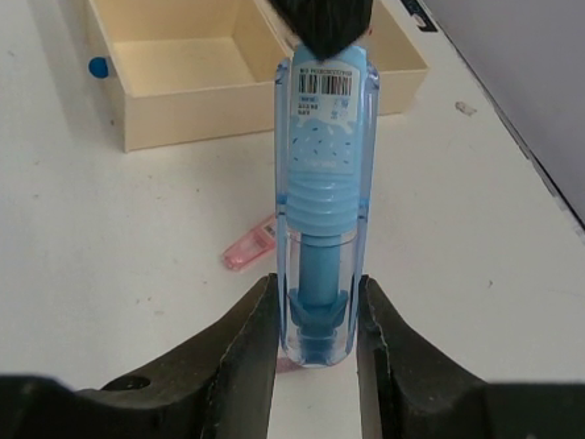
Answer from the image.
In this picture, how far from the camera is the spot at pixel (52, 292)? Answer in a sentence. The picture puts the spot at pixel (52, 292) at a depth of 0.404 meters.
the blue pen at (323, 173) or the spot at pixel (561, 145) nearer to camera
Answer in a sentence. Between the blue pen at (323, 173) and the spot at pixel (561, 145), the lens is nearest to the blue pen at (323, 173).
Depth order question: does the spot at pixel (357, 57) come after the spot at pixel (179, 195) going away from the camera? no
If I'm looking through this camera, how far away is the spot at pixel (166, 210)? Answer in a sentence. The scene depth at the spot at pixel (166, 210) is 0.469 meters.
Estimate depth: the spot at pixel (178, 65). Answer in a sentence. Relative to the camera, the spot at pixel (178, 65) sits at a depth of 0.569 meters.
What's the range from the camera to the spot at pixel (87, 310)? Answer in a sentence. From where the picture was taken, the spot at pixel (87, 310) is about 0.403 meters away.
